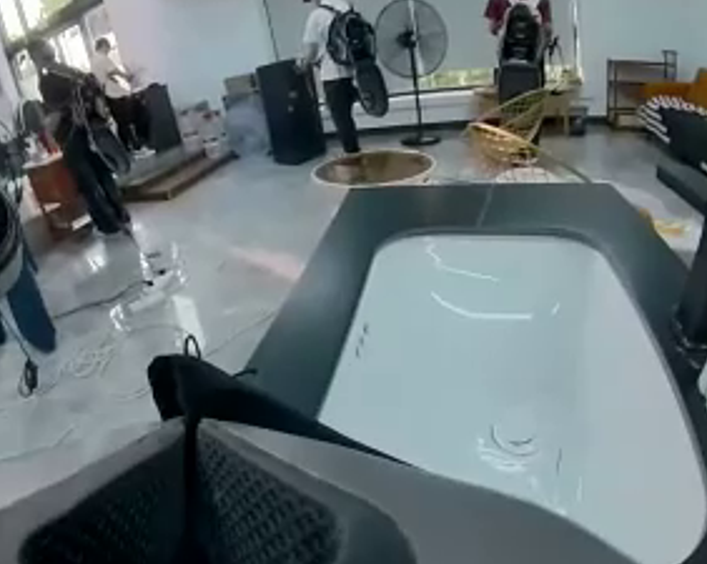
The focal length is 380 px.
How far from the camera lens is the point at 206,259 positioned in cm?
219.5

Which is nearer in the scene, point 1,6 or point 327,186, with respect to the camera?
point 327,186

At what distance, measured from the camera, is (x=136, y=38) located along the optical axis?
4.038 m

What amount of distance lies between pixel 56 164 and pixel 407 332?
3.200 metres

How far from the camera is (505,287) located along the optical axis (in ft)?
1.658

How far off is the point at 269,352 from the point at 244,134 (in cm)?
442.2

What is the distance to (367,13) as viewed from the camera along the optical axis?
3879mm

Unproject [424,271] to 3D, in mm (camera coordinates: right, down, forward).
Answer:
(94, -13, 525)

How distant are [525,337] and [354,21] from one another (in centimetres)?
296.5

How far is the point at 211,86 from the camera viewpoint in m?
4.415

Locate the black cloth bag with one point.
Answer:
[191,382]

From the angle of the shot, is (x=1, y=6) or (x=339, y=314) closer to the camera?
(x=339, y=314)

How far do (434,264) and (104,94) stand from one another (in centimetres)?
307.9

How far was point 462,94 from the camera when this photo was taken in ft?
13.452

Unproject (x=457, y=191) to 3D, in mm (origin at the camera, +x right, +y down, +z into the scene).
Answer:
(187, -154, 693)

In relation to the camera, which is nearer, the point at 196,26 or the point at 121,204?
the point at 121,204

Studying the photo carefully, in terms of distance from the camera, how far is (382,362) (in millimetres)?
395

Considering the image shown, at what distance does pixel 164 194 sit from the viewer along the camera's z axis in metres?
3.251
